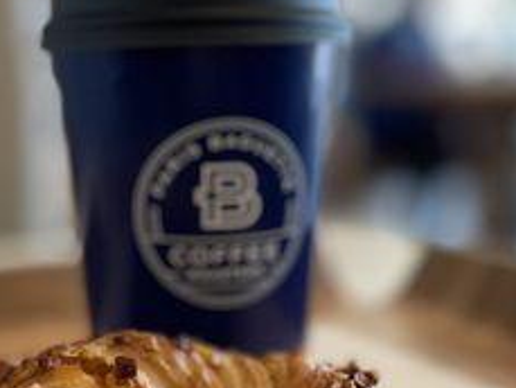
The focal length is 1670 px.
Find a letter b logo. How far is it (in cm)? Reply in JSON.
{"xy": [228, 197], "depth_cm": 48.7}
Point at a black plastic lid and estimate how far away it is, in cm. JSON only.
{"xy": [190, 5], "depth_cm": 46.8}
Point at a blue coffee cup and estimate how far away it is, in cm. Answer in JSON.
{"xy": [197, 140], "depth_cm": 48.5}
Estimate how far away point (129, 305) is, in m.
0.501
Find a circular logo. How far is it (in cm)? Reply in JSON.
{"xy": [221, 210], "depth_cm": 48.7}
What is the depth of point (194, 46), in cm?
47.5
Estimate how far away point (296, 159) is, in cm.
49.8
